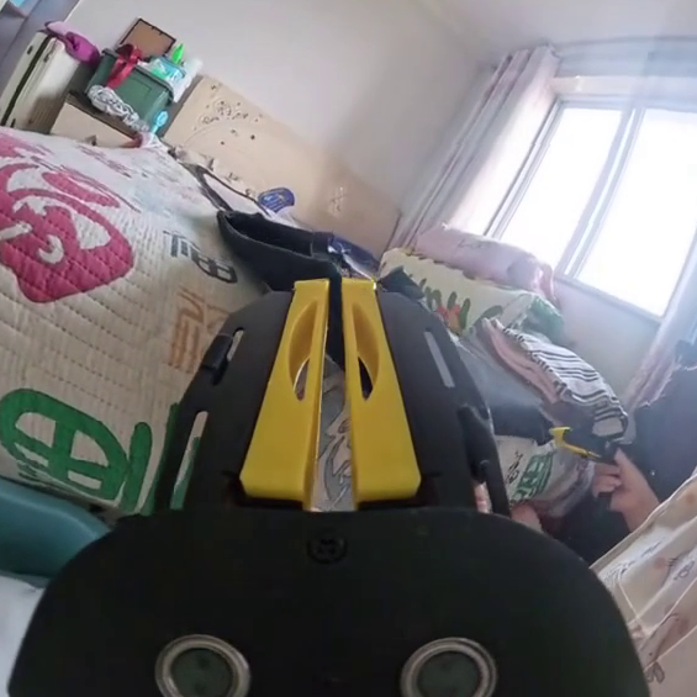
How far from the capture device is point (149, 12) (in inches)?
69.95

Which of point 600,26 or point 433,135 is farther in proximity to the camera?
point 433,135

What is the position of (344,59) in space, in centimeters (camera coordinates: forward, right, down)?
(271.5, -2.0, -288.9)

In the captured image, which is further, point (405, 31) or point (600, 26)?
point (405, 31)

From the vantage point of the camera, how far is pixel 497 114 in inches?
111.50

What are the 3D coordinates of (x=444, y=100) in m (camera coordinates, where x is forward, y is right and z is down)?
(3.328, 1.190, -2.877)

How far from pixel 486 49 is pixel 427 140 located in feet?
4.845

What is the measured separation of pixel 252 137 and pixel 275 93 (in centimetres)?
51.3

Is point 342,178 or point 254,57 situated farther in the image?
point 342,178

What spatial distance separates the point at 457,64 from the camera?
10.370 ft

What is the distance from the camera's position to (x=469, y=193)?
2.870 meters

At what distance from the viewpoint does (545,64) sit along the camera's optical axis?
248.1cm

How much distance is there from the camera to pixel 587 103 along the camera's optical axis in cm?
250.2

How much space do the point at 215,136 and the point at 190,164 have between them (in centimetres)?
72.6

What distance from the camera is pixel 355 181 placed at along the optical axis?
3400mm

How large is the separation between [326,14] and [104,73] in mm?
2247

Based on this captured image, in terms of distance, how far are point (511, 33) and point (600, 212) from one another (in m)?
2.379

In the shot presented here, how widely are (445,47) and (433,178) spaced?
1.767 meters

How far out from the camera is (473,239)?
2184mm

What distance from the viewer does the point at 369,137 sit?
323.8cm

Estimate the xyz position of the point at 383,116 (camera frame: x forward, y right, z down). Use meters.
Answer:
(3.174, 0.395, -2.466)
